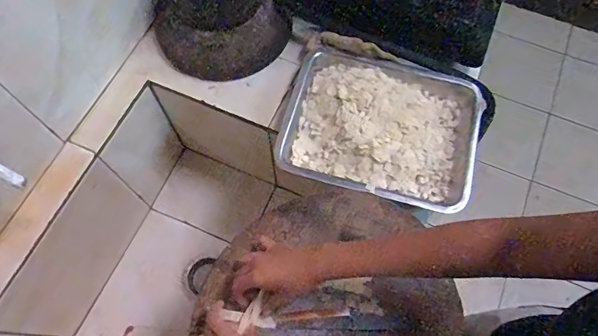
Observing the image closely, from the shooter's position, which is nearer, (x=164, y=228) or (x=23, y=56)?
(x=23, y=56)

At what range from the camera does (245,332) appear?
56.0cm

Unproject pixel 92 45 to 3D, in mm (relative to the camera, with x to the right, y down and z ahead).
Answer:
(-320, -191, 677)

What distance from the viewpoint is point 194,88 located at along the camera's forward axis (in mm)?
779

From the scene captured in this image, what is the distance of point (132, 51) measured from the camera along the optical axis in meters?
0.751

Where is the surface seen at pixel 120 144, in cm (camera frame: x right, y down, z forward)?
(-36.6, -4.8, 89.5)

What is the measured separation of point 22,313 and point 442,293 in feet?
2.435

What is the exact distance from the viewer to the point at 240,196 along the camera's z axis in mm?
1015

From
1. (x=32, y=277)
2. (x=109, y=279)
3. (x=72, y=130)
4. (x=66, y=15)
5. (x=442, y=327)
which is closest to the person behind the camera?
(x=442, y=327)

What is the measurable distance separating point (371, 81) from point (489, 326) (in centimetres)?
40.0

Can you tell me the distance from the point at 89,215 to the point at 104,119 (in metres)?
0.263

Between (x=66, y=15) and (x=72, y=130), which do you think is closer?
(x=66, y=15)

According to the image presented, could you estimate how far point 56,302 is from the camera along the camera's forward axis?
0.847m

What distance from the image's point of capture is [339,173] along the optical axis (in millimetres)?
684

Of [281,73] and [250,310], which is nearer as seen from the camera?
[250,310]

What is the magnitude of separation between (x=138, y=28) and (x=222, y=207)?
428 millimetres

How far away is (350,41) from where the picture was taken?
2.432ft

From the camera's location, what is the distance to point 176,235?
3.214 feet

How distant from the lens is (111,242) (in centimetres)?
92.6

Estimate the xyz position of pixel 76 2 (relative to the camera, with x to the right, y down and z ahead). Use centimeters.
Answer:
(-31.4, -23.3, 61.6)

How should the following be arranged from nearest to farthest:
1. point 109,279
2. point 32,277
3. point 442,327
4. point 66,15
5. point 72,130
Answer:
1. point 442,327
2. point 66,15
3. point 72,130
4. point 32,277
5. point 109,279

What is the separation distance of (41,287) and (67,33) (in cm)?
49.9

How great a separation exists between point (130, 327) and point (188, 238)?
0.214m
